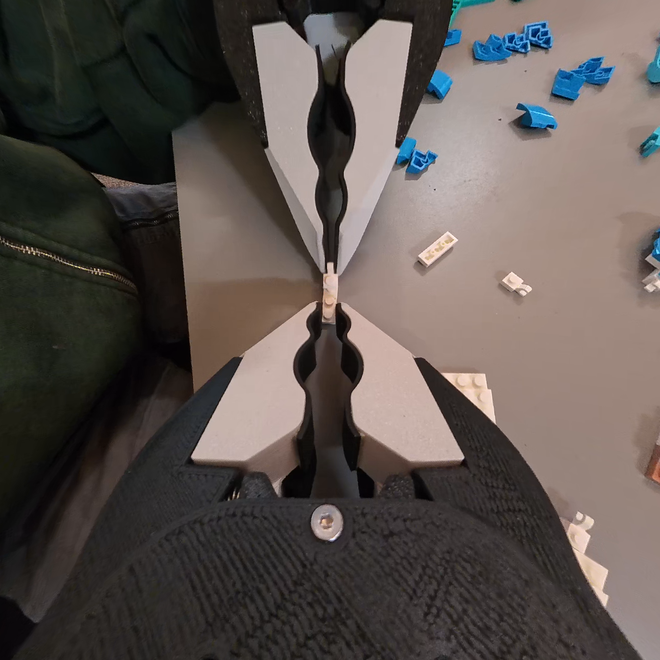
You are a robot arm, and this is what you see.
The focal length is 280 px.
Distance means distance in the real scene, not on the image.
Q: How far is the point at 645,592 located from the point at 649,321?
A: Somewhere around 4.8 inches.
Q: farther from camera: the point at 450,109 or the point at 645,592?
A: the point at 450,109
Q: Which sits further from the lens, the point at 649,321 or the point at 134,205?
A: Looks like the point at 134,205.
Q: The point at 39,26 or the point at 656,650, farther from camera?
A: The point at 39,26 is the more distant one.
Q: What is the depth value of the point at 267,27?
A: Estimated at 4.3 inches.
Q: Quick check: how far is the point at 656,650 from the point at 450,109?
A: Somewhere around 11.6 inches.
